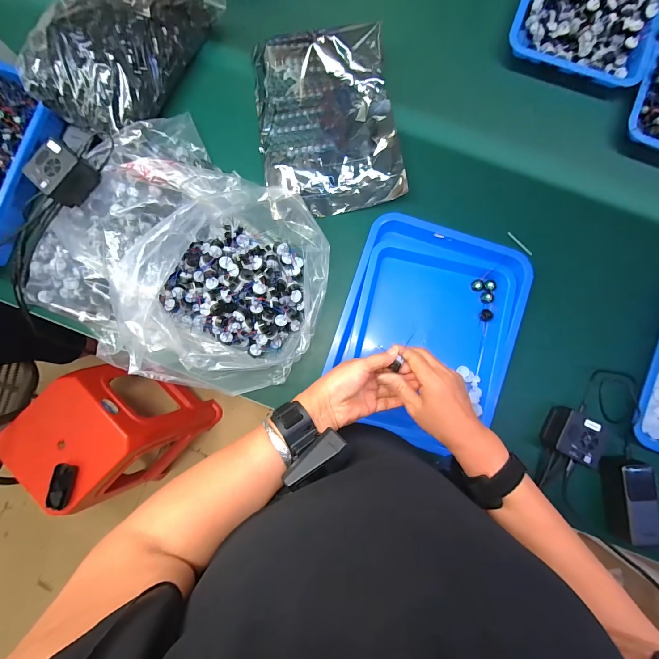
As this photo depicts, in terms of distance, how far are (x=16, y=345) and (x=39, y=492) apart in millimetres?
410

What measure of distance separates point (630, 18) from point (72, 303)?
3.687ft

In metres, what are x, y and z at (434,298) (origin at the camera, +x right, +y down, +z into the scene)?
(0.202, -0.059, 0.605)

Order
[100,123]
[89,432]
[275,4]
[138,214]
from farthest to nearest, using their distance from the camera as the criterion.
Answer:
1. [89,432]
2. [275,4]
3. [100,123]
4. [138,214]

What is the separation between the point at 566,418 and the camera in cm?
54.2

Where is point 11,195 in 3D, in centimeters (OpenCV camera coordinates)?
(-58.8, -24.7, 58.1)

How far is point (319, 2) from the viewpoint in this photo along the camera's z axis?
676 mm

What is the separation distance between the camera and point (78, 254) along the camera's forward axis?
0.48m

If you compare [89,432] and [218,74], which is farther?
[89,432]

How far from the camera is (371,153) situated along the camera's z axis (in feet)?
1.92

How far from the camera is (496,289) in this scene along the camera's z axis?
1.886 feet

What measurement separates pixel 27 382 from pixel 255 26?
45.79 inches

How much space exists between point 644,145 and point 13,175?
3.863 feet

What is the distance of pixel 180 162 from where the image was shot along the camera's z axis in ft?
1.76

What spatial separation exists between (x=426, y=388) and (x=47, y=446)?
3.435 ft

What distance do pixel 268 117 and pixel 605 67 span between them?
25.46 inches

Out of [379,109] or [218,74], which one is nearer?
[379,109]

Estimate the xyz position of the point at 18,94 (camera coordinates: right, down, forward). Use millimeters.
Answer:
(-587, -444, 593)

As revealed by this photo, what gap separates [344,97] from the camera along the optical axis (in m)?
0.58

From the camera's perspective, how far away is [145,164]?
20.31 inches

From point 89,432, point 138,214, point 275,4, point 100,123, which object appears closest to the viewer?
point 138,214

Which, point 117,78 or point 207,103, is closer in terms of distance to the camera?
point 117,78

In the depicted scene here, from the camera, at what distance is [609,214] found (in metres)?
0.62
